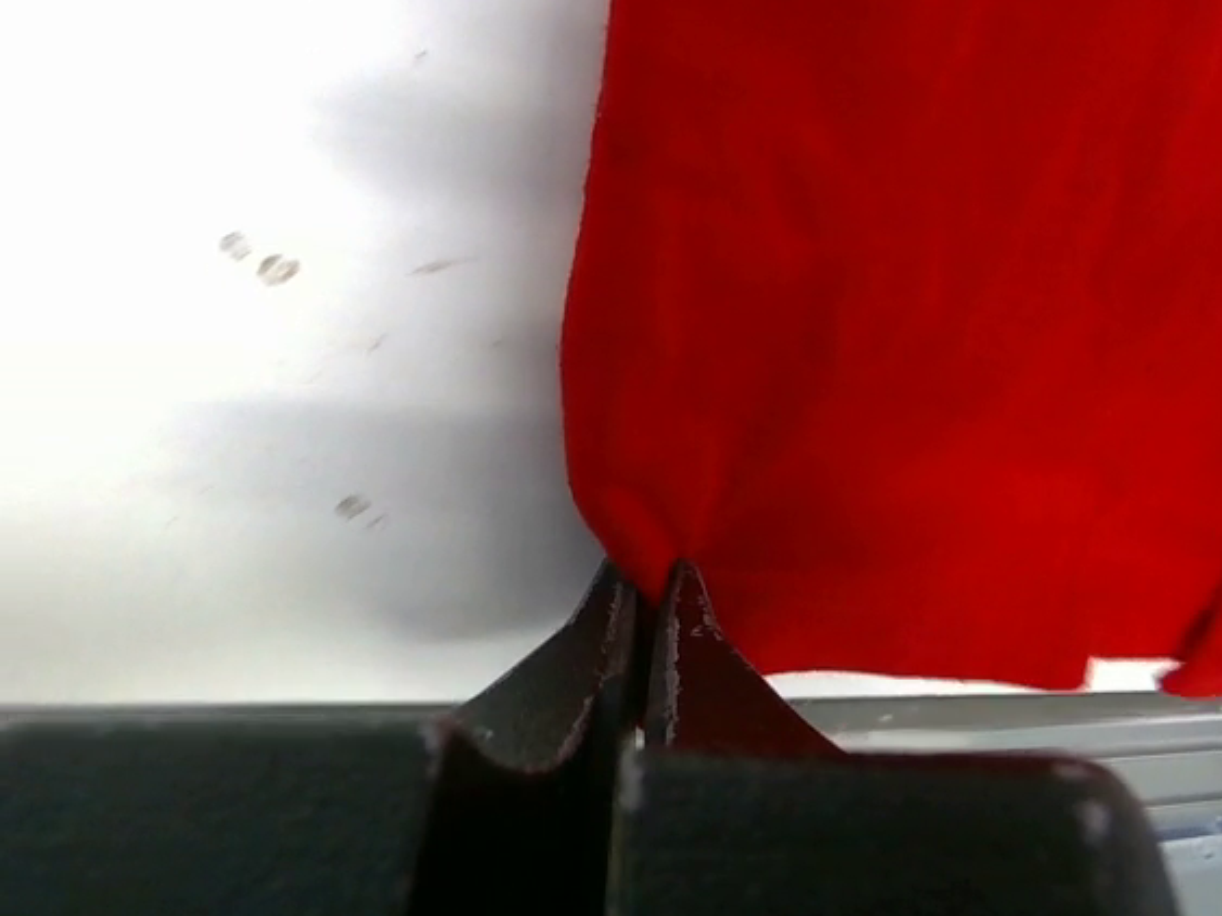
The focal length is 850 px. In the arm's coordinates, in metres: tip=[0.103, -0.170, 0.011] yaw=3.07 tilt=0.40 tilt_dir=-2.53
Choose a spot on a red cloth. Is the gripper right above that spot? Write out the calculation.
Red cloth: pixel (977, 317)
Where the gripper would land: (651, 563)
Error right in the image ≈ 0.056 m
Error up in the image ≈ 0.041 m
Image right, in the arm's axes = (cos(yaw), sin(yaw)) = (cos(3.07), sin(3.07)) = (-0.997, 0.072)
Image up, in the arm's axes = (-sin(yaw), cos(yaw)) = (-0.072, -0.997)
Move = error right · image right + error up · image up = 0.056 · (-0.997, 0.072) + 0.041 · (-0.072, -0.997) = (-0.059, -0.037) m
Goal = tip + move = (0.103, -0.170) + (-0.059, -0.037) = (0.044, -0.207) m
Distance to move = √((-0.059)² + (-0.037)²) = 0.070 m
Lined up (within 0.02 m)? 0.070 ≥ 0.02, so no
